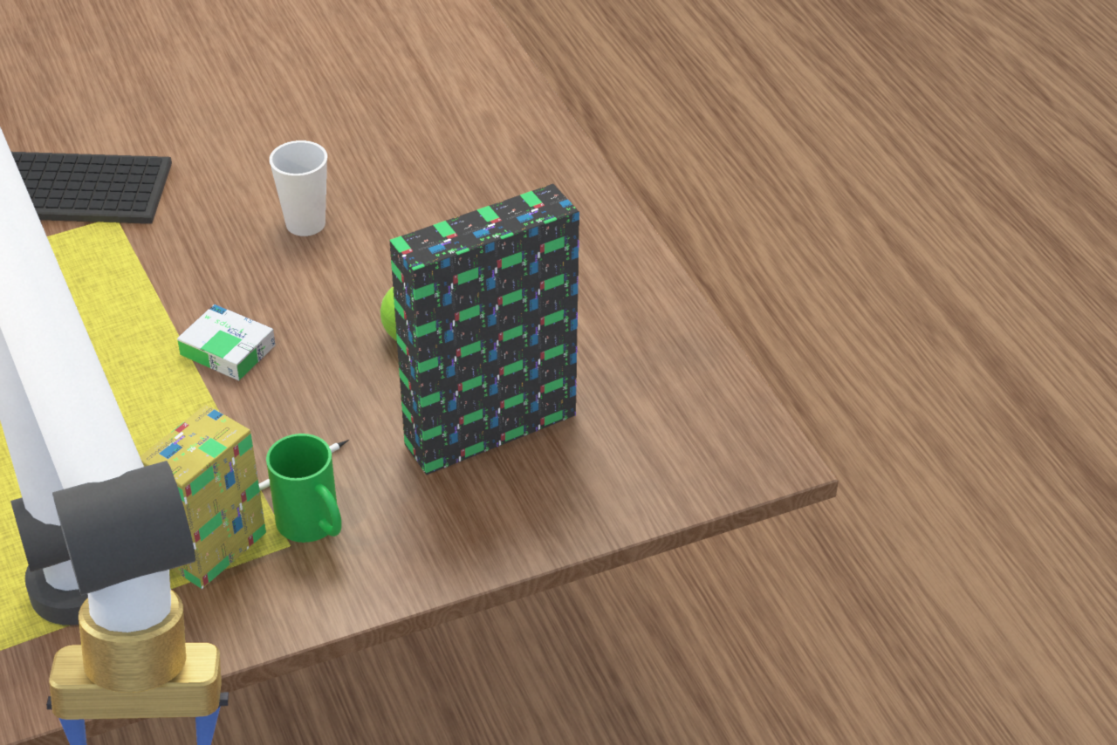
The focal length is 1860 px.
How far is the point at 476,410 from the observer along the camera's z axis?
81.22 inches

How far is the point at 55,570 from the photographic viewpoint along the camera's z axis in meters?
1.899

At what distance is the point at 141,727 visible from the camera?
9.043 feet

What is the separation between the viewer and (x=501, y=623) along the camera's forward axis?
2903 millimetres

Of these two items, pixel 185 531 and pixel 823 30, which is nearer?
pixel 185 531

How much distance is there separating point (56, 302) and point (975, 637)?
186.5 centimetres

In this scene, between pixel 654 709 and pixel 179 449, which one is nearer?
pixel 179 449

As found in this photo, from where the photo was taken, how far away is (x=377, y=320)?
227.8 cm

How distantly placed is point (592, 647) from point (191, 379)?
92.6cm

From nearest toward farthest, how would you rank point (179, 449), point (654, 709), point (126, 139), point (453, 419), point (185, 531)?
point (185, 531)
point (179, 449)
point (453, 419)
point (126, 139)
point (654, 709)

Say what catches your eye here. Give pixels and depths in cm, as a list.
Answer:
- cup [301, 185]: 232.8 cm

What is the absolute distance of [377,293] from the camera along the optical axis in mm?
2314

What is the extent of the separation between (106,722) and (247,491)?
0.276m

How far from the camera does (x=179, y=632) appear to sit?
1.348 m

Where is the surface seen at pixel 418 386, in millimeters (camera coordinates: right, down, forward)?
(-151, 16, 2001)

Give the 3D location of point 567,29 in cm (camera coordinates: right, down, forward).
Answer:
(2.0, -76.2, 412.2)

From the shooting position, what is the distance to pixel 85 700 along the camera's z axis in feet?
4.441

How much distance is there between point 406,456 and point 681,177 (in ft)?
5.727
